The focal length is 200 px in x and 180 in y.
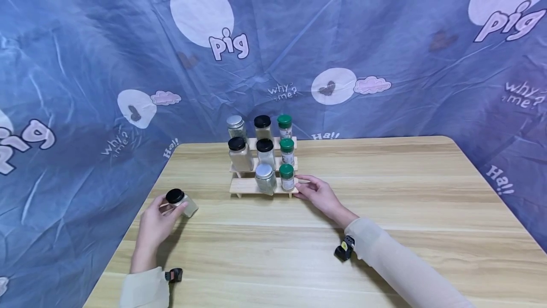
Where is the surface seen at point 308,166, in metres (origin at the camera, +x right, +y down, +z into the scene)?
(0.130, 0.044, 0.657)

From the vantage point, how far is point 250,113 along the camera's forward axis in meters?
0.668

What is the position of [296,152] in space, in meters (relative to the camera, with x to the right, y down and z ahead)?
(0.098, -0.006, 0.706)

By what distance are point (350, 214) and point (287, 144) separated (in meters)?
0.234

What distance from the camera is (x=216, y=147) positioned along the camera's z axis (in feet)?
2.524

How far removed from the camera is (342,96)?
604 millimetres

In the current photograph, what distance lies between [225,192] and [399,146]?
23.39 inches

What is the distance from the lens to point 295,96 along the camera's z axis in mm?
611

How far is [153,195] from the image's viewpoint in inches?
24.99

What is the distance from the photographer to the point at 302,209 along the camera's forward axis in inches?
21.83

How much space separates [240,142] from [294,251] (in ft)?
1.070

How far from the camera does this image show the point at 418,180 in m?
0.570

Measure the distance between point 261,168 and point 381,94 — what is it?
42.1 cm

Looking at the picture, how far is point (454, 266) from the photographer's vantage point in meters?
0.420

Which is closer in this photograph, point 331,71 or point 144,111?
point 331,71

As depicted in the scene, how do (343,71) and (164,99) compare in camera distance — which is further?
(164,99)

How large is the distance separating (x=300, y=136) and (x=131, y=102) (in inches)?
21.69

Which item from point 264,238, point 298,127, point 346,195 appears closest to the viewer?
point 264,238

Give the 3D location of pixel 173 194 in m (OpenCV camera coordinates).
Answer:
(-0.248, 0.117, 0.516)

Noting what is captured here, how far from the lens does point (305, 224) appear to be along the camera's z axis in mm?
522

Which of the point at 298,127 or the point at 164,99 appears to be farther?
the point at 298,127

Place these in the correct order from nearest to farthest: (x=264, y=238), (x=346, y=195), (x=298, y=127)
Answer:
(x=264, y=238) → (x=346, y=195) → (x=298, y=127)

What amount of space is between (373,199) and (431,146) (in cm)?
31.0
